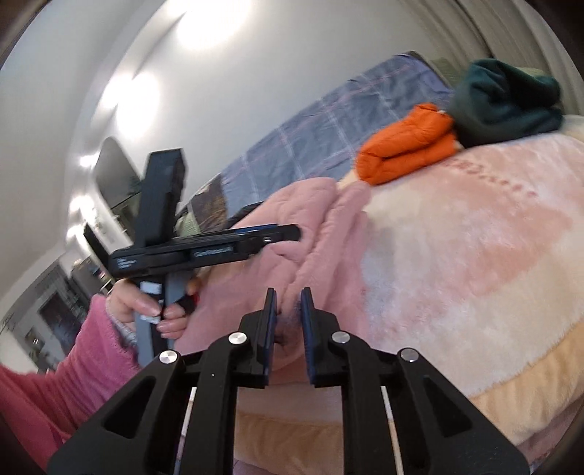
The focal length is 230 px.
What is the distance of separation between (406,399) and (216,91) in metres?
1.76

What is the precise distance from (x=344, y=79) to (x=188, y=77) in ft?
3.87

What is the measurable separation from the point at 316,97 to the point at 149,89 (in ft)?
4.96

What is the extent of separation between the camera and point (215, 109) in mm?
1366

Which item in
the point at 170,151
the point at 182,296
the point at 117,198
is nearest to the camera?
the point at 170,151

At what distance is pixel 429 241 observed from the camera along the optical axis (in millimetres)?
193

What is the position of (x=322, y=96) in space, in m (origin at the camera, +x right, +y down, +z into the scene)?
(0.201, -0.842, 1.147)

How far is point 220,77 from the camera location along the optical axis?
1250mm

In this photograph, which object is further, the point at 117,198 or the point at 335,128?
the point at 117,198

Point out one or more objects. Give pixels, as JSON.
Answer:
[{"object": "garment", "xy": [328, 227]}, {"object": "pink sleeve", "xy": [100, 344]}]

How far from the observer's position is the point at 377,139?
0.38m

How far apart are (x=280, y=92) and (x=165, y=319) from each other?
4.697ft

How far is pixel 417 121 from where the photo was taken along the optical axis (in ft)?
1.08

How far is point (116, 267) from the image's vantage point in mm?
143

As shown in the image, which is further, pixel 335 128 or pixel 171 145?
pixel 171 145

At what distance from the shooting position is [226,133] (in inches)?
55.93

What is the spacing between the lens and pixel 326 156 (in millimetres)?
1096

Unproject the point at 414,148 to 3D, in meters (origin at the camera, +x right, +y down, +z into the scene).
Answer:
(0.221, -0.154, 0.326)
